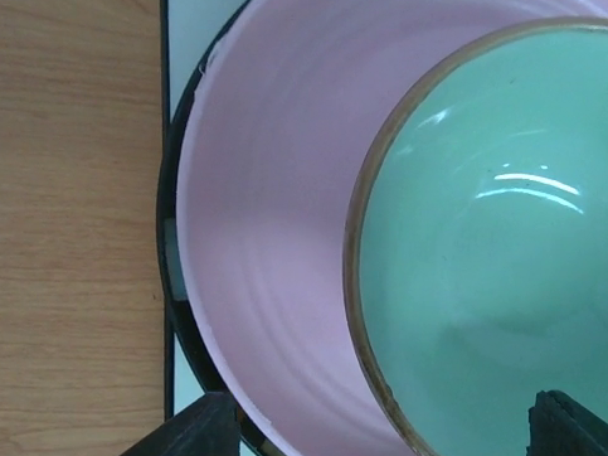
Query: Is the gripper pointing at the pink plate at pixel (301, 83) tightly enough, meaning within 40 millimetres? Write 1 for yes and 0 for no.
Result: 0
Query: how far should the hand go to the side and up or down to be in front of the bowl at pixel (564, 214)
[millimeters] Leave out the unit. Positive means right and down.
Result: (+57, -15)
Query: How far to go forward till I'm level with the pink plate in millimeters? Leave out the unit.
Result: 93
Query: Tool tip moves 50 millimetres along its heading. Still short of the bowl at pixel (564, 214) afterwards? Write 1 for yes and 0 for no.
Result: 1
